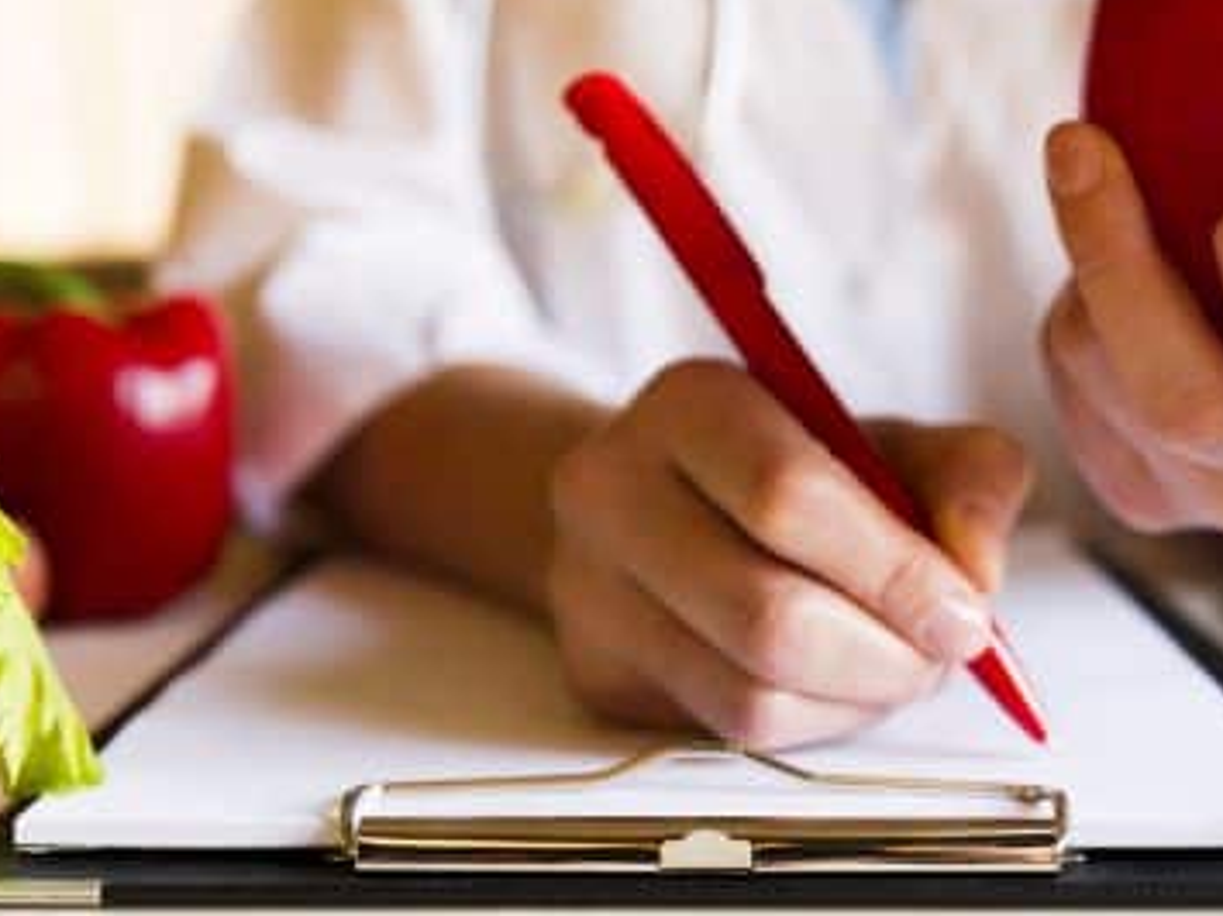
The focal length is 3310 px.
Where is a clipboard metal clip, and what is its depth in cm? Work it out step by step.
Position in the image: (704, 835)
Edges: (339, 828), (1062, 828)
Span in pixels = 1062 - 339 = 723 px
Physical span: about 11.2 cm
Distance from the camera = focal length * physical span / span in pixels = 3310 * 11.2 / 723 = 51.3 cm
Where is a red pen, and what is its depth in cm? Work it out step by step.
Position in the image: (759, 321)
Edges: (587, 80), (1042, 742)
Span in pixels = sqrt((1042 - 587)^2 + (742 - 80)^2) = 803 px
Physical span: about 13.8 cm
Distance from the camera = focal length * physical span / span in pixels = 3310 * 13.8 / 803 = 56.9 cm
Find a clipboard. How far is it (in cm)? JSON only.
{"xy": [763, 845], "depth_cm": 51.3}
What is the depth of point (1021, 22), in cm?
81.3
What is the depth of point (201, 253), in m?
0.786
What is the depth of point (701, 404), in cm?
57.5
